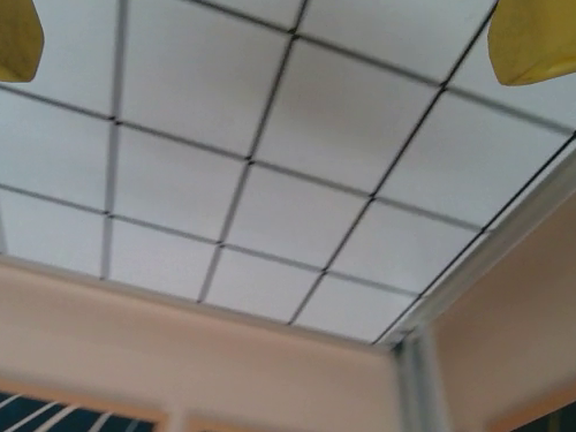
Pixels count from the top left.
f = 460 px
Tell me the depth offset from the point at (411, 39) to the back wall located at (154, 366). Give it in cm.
18.3
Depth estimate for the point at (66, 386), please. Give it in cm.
41.6
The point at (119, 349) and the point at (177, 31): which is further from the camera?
point at (119, 349)
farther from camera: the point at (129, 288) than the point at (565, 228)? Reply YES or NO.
YES
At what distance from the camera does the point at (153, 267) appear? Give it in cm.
43.7
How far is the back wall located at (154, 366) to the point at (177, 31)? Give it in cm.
32.8
